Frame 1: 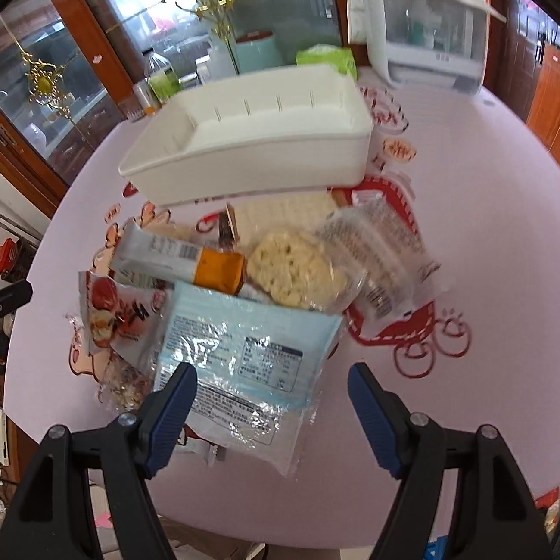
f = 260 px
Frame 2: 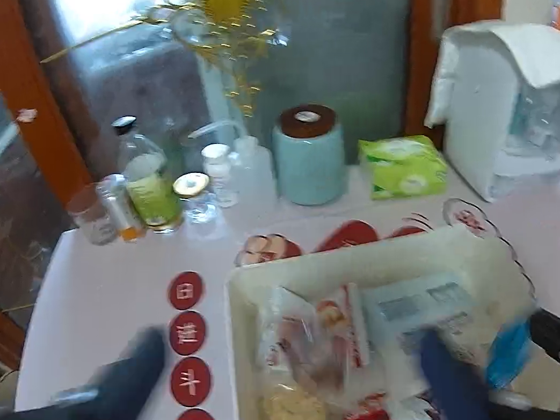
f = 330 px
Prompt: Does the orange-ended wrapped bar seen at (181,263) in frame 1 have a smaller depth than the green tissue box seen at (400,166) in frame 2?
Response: yes

